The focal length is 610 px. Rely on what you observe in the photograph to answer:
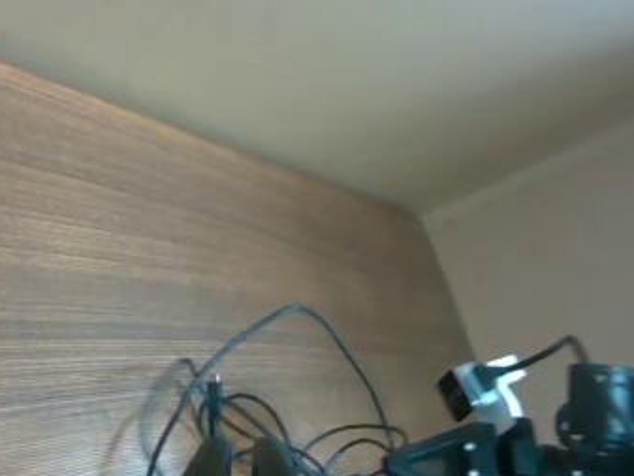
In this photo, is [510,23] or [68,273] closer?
[68,273]

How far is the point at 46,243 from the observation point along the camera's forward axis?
420 mm

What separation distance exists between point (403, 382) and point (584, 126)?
491mm

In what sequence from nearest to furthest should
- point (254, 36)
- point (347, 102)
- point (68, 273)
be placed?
point (68, 273)
point (254, 36)
point (347, 102)

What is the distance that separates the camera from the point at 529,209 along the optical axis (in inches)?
41.64

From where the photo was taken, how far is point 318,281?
72.2 cm

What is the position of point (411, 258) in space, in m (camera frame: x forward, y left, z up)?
(0.999, -0.147, -0.033)

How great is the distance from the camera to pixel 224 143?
2.227 feet

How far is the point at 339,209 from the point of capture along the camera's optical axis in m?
0.858

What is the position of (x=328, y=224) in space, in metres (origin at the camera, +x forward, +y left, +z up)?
(0.805, -0.012, 0.017)

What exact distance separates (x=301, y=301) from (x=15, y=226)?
0.338 meters

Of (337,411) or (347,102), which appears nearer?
(337,411)

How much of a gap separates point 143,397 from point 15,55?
11.47 inches

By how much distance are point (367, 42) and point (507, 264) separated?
0.576m

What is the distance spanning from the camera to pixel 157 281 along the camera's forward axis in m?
0.498

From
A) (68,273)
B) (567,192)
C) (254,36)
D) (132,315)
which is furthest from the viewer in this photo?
(567,192)

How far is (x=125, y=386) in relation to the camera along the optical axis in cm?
42.5

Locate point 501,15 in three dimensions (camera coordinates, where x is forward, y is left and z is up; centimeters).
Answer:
(64.4, -18.4, 22.4)

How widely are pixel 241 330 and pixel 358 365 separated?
197mm

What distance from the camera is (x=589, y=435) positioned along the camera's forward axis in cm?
48.8

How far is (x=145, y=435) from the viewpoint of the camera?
16.61 inches

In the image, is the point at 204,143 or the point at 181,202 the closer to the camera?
the point at 181,202

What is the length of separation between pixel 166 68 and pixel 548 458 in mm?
448
